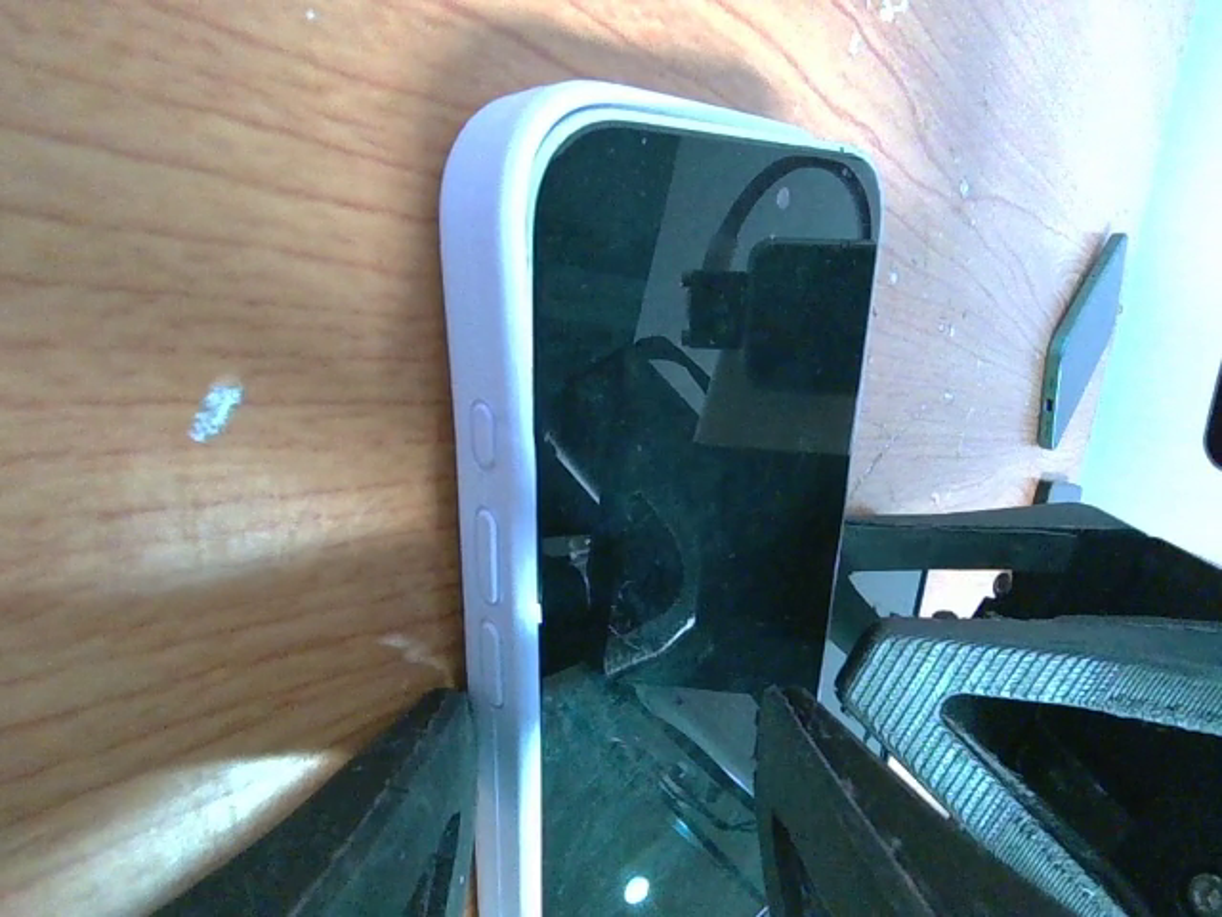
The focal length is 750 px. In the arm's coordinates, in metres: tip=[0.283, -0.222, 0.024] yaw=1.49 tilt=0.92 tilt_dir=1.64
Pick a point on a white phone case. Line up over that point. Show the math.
White phone case: at (506, 144)
Spot straight below the gripper: (585, 719)
Error right in the picture ≈ -0.008 m
Error up in the picture ≈ 0.070 m
Picture right, in the arm's axes = (cos(yaw), sin(yaw)) = (cos(1.49), sin(1.49)) = (0.081, 0.997)
Picture up, in the arm's axes = (-sin(yaw), cos(yaw)) = (-0.997, 0.081)
Move = error right · picture right + error up · picture up = -0.008 · (0.081, 0.997) + 0.070 · (-0.997, 0.081) = (-0.070, -0.002) m
Target = tip + move = (0.283, -0.222) + (-0.070, -0.002) = (0.213, -0.224) m
Distance to move = √((-0.070)² + (-0.002)²) = 0.070 m
Lined up to begin with (within 0.02 m)? 0.070 ≥ 0.02, so no
